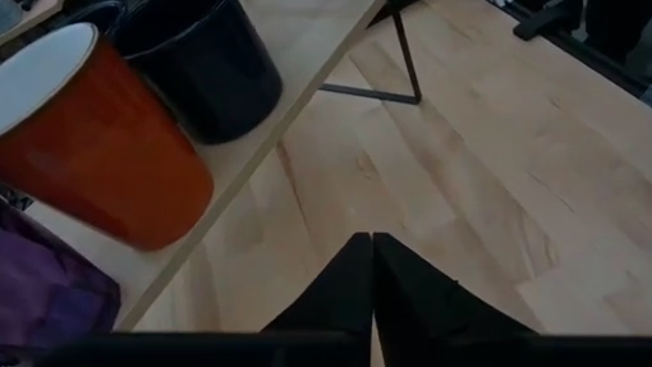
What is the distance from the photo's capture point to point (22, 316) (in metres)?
0.215

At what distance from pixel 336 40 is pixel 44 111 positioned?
0.227 metres

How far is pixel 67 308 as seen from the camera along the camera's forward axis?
0.234m

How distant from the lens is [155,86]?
28.2 cm

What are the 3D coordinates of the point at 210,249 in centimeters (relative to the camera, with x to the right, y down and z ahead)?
(-12.7, 7.3, 46.1)

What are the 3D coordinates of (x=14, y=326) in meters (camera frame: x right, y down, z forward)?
(-0.157, 0.072, 0.212)

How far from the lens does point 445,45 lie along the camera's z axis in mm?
520

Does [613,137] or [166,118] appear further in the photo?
[613,137]

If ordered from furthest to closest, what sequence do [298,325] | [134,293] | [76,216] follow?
[134,293], [76,216], [298,325]

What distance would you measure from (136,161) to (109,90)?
0.134 feet

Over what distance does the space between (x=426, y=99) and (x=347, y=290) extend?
0.434m

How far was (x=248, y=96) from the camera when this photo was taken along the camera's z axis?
11.83 inches

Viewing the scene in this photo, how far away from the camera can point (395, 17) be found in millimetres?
394

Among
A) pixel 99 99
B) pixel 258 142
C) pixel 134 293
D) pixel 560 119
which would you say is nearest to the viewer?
pixel 99 99

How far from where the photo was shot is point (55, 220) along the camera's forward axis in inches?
13.69

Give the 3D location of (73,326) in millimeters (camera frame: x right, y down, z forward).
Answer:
(-143, 81, 237)

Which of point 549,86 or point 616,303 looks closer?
point 616,303

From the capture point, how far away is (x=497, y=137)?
404 millimetres

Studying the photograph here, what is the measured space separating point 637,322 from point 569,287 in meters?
0.045

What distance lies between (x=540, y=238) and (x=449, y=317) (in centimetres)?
30.9

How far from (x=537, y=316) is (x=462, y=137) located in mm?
193

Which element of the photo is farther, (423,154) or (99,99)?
(423,154)

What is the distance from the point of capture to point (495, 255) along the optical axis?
0.335m
